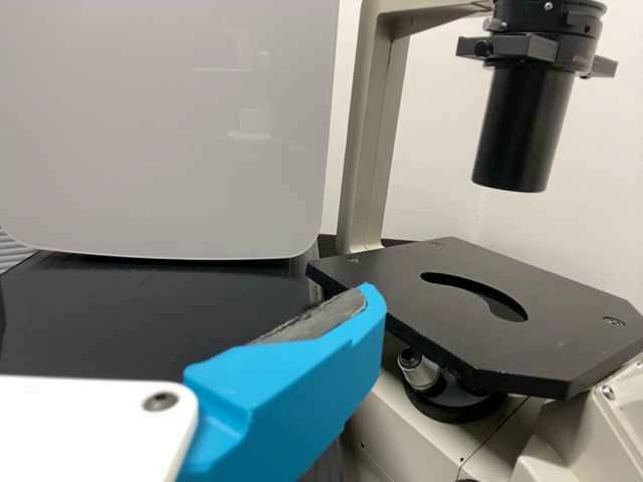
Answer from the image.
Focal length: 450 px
Input: What's the 3D distance the surface at (9,94) to the surface at (410,219)?
A: 27.1 inches
B: 12.9 inches
Output: A
Input: need distance the surface at (166,150) to the surface at (316,125)
A: 5.5 inches
B: 3.7 inches
C: 8.1 inches
D: 12.1 inches
Output: A
Input: I'd like the distance from the camera to the surface at (9,94).
A: 7.3 inches
B: 32.2 inches
C: 15.3 inches
Output: C
Input: Looking at this photo, is the surface at (410,219) or the surface at (166,150) farther from where the picture was taken?
A: the surface at (410,219)
B: the surface at (166,150)
Output: A
Input: The surface at (416,231) — depth?
A: 19.2 inches
B: 35.9 inches
Output: B
Input: what is distance of the surface at (446,72) to the camera
A: 68.0 inches
B: 32.3 inches
C: 15.3 inches
D: 7.3 inches
Output: B
Input: I'm checking: the surface at (99,23) further than 9 inches from the camera?
A: Yes
B: No
Output: A
